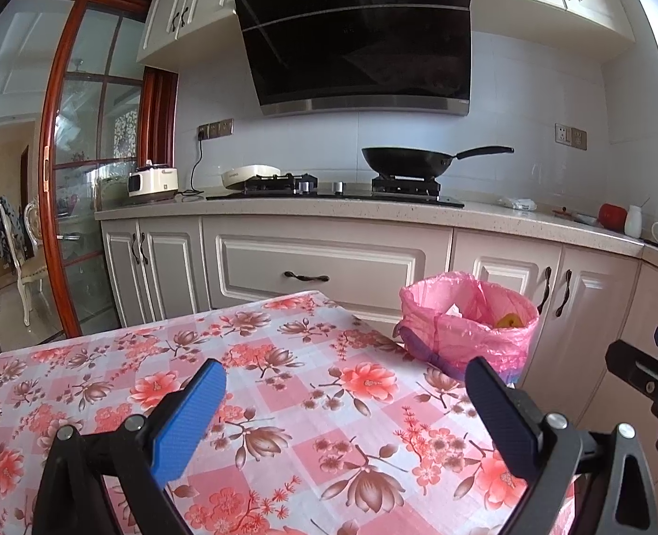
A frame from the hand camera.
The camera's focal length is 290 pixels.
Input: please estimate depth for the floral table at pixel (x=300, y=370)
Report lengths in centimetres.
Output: 38.6 cm or so.
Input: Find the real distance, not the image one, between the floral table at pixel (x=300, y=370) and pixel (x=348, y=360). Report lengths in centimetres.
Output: Just about 7.3 cm.
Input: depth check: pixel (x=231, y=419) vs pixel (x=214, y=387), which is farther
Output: Pixel (x=231, y=419), it's more distant.
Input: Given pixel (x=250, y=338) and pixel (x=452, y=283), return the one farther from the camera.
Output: Pixel (x=452, y=283) is the farther one.
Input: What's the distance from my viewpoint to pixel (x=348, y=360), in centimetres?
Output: That's 40.9 cm.
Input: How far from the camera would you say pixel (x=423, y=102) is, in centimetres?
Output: Somewhere near 97.3 cm.
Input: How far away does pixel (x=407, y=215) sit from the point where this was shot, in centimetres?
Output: 63.7 cm or so.
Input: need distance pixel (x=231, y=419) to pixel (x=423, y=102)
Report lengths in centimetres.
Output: About 117.2 cm apart.
